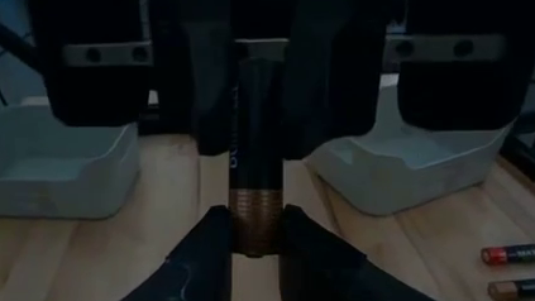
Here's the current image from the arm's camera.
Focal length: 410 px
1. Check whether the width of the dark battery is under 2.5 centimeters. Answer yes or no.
Yes.
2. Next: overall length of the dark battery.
4.8 centimeters.
